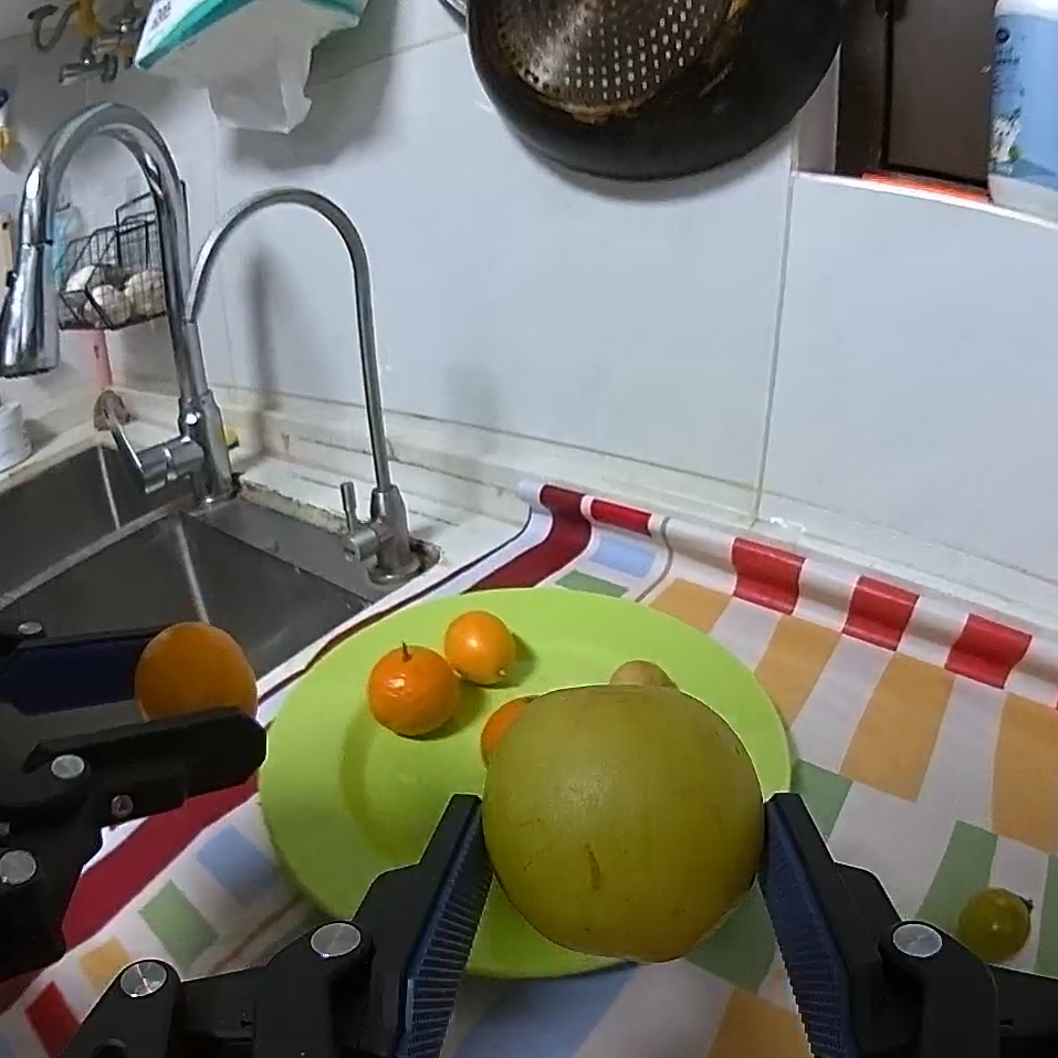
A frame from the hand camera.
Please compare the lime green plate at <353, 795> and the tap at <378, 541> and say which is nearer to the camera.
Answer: The lime green plate.
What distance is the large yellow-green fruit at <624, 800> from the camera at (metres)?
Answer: Roughly 0.098 metres.
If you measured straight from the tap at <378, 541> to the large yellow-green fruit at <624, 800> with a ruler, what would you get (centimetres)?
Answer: Roughly 36.8 centimetres.
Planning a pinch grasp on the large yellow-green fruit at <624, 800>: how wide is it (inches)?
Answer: Roughly 1.8 inches.
